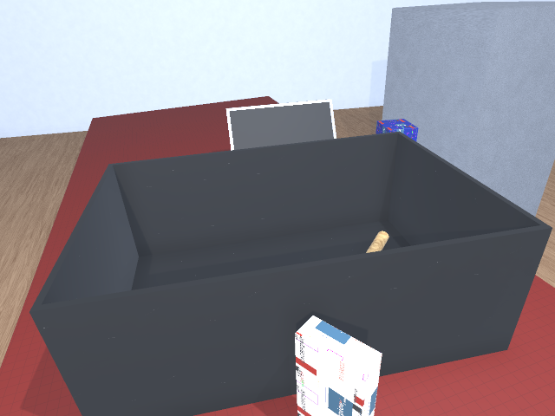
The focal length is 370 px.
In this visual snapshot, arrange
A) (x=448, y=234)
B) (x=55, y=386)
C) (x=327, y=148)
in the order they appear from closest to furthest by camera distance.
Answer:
(x=55, y=386)
(x=448, y=234)
(x=327, y=148)

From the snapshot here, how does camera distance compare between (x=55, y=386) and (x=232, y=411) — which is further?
(x=55, y=386)

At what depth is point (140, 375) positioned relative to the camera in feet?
1.465

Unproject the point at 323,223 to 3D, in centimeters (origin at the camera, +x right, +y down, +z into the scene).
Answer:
(10.6, 3.5, 87.0)

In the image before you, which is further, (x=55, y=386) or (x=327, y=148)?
(x=327, y=148)

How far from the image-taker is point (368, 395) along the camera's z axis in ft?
1.246

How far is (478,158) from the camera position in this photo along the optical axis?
63.70 inches

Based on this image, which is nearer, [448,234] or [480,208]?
[480,208]

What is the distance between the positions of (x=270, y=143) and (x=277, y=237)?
415 millimetres

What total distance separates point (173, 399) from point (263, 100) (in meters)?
1.756

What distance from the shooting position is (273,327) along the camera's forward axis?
450 millimetres

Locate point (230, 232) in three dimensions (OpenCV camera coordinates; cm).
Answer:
(-10.6, 5.5, 83.4)

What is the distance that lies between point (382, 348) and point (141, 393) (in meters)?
0.318

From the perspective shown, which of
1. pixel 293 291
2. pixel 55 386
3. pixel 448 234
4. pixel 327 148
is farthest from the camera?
pixel 327 148

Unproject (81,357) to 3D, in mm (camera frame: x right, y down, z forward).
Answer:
(-219, 167, 416)

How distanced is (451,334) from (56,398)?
0.567 m

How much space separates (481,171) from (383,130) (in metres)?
1.044

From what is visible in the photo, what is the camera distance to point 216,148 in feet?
4.611

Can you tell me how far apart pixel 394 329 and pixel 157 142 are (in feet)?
4.147

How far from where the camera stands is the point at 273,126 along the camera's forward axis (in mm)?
1173

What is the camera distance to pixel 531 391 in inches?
20.00

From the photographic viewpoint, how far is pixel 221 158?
2.452ft

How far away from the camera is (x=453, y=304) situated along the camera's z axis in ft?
1.618
